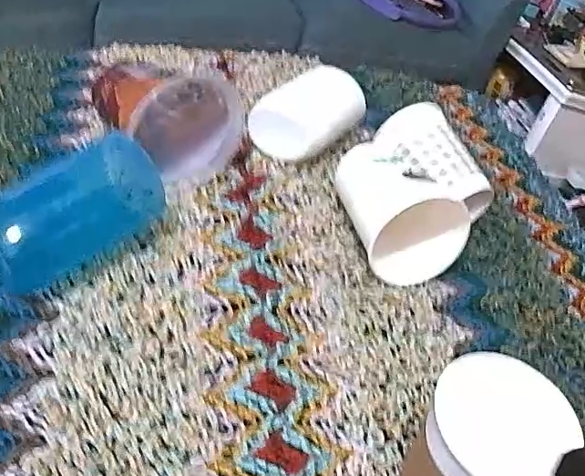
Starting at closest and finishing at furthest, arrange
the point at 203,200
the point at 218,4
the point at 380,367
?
1. the point at 380,367
2. the point at 203,200
3. the point at 218,4

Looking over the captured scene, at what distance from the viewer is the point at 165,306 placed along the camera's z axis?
321 mm

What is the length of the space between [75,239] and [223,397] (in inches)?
4.89

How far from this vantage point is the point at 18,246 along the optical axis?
282mm

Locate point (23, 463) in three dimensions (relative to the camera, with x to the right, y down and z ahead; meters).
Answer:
(-0.133, 0.100, 0.233)

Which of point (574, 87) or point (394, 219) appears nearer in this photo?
point (394, 219)

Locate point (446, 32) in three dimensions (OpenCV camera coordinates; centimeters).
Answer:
(47.5, -69.6, 171.2)

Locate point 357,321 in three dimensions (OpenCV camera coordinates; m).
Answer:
(0.040, 0.051, 0.344)

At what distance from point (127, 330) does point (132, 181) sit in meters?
0.09

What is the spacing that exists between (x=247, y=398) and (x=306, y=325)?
0.07 m

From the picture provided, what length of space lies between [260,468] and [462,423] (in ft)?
0.35

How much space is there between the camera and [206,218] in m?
0.39

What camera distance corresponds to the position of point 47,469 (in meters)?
0.23

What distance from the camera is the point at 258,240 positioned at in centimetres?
37.4

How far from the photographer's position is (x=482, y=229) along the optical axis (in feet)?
1.48

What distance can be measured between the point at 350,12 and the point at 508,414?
5.334 feet

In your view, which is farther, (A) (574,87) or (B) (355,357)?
(A) (574,87)

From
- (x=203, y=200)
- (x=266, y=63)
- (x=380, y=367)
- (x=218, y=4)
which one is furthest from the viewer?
(x=218, y=4)

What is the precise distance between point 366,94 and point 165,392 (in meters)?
0.42

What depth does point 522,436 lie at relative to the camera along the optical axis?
20.5 cm

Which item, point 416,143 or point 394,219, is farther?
point 416,143

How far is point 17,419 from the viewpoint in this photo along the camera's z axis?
9.81 inches

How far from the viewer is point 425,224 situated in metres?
0.36
